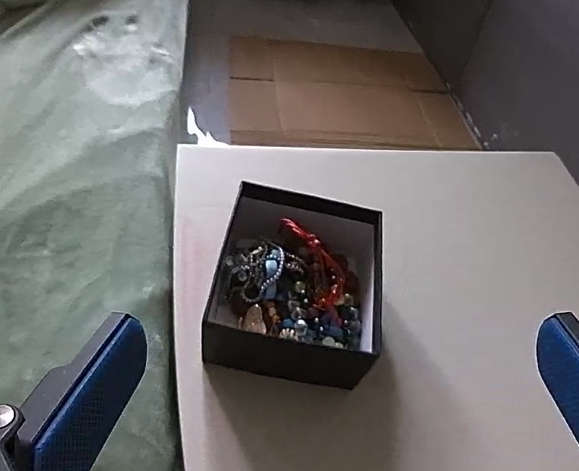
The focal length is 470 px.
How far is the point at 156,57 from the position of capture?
20.38 inches

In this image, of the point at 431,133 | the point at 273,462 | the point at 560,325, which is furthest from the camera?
the point at 431,133

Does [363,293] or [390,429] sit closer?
[390,429]

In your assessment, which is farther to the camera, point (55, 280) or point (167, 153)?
point (167, 153)

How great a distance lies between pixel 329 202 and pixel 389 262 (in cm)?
8.4

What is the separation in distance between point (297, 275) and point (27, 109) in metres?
0.333

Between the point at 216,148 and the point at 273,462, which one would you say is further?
the point at 216,148

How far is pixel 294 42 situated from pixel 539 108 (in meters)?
0.795

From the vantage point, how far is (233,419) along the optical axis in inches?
10.82

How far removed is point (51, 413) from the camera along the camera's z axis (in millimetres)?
79

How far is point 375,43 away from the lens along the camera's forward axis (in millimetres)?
1473

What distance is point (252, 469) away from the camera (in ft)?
0.841

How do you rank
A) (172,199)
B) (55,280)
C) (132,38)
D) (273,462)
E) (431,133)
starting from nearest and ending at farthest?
(273,462)
(55,280)
(172,199)
(132,38)
(431,133)

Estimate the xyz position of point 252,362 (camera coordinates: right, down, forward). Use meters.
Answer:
(-0.024, 0.079, 0.284)

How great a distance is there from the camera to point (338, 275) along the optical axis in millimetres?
300

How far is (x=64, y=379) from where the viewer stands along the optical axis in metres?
0.089

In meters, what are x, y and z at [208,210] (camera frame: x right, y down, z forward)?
(-0.066, -0.019, 0.375)

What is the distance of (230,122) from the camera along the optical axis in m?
1.123

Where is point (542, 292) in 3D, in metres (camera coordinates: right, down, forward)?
(0.220, 0.056, 0.368)

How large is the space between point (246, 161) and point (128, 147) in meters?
0.111

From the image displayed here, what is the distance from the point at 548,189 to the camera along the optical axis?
45.3cm

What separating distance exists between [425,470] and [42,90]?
19.44 inches

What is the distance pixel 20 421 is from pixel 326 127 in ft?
3.709
